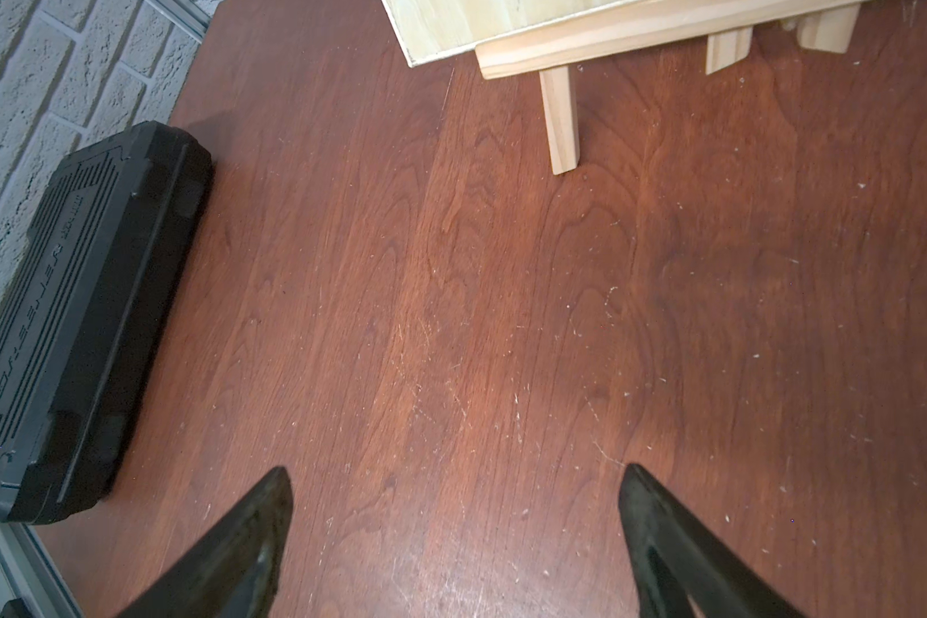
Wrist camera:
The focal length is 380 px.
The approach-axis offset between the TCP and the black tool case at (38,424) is 0.172 m.
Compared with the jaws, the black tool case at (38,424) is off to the left.
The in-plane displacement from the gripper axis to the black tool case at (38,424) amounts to 0.363 m left and 0.168 m down.
